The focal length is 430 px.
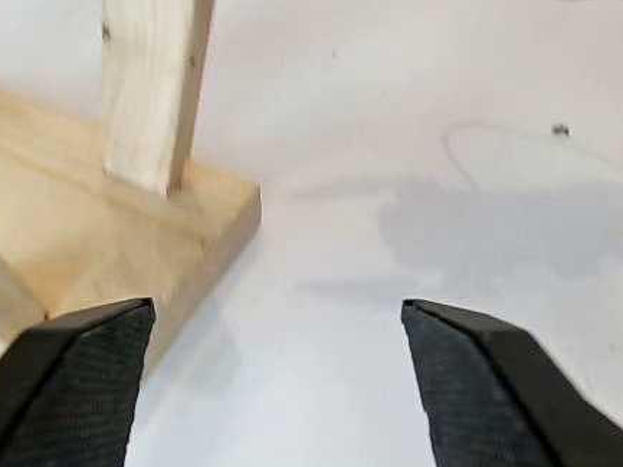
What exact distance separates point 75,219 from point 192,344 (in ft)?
0.239

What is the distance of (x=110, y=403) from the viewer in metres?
0.074

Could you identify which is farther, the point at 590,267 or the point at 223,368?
the point at 590,267

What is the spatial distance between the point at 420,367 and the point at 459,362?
0.022 m

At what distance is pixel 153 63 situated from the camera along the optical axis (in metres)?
0.165

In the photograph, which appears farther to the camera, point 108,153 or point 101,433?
point 108,153

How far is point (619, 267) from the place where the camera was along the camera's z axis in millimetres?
238

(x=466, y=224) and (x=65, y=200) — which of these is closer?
(x=65, y=200)

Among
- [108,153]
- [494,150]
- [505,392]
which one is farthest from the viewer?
[494,150]

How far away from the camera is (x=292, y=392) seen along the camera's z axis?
0.542 ft

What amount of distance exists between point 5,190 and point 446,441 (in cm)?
20.2

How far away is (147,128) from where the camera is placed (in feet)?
0.594

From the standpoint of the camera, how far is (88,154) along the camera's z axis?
21.0 centimetres

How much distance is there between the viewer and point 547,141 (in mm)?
320

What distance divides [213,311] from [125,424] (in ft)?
0.348

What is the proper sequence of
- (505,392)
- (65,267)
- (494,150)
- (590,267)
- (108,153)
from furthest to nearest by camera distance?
(494,150)
(590,267)
(108,153)
(65,267)
(505,392)

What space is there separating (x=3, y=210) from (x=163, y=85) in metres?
0.088

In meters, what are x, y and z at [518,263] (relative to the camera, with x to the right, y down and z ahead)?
(0.105, 0.016, 0.233)

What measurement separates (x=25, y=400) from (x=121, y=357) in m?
0.029

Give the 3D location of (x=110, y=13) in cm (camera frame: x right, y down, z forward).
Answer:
(-7.2, -7.8, 16.0)

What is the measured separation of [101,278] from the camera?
160 mm

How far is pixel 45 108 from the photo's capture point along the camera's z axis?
233 millimetres

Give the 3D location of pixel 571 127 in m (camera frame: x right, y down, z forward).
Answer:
(0.182, -0.073, 0.337)
